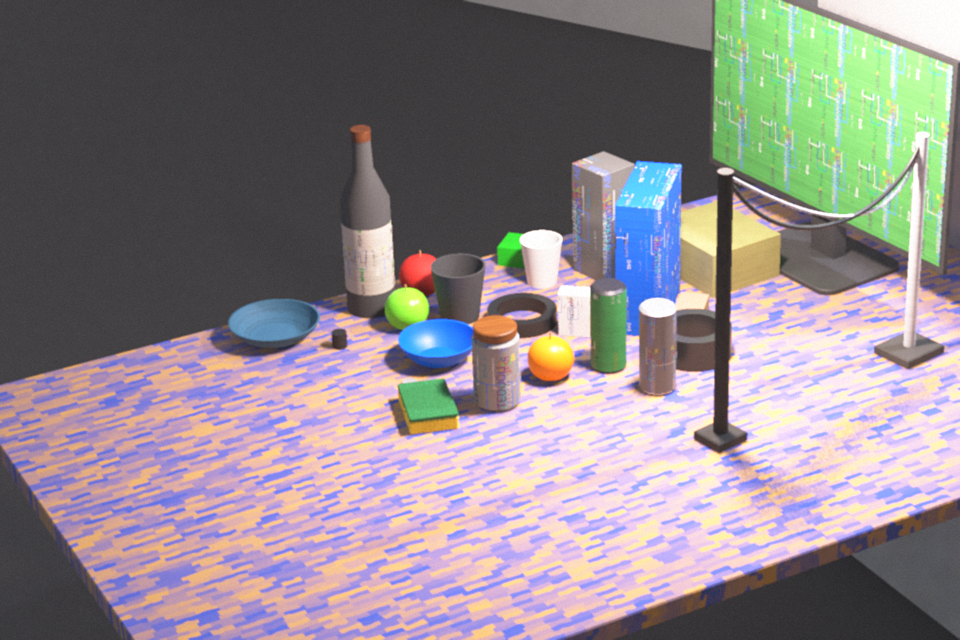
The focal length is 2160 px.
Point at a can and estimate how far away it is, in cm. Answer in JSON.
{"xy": [608, 325], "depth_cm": 311.9}
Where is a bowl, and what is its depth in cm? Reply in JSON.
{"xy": [274, 322], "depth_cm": 333.1}
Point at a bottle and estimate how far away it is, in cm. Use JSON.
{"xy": [366, 233], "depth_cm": 327.6}
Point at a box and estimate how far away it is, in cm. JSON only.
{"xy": [747, 250], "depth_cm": 336.5}
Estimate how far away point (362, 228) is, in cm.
327.3
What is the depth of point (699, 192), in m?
5.485
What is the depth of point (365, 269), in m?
3.304
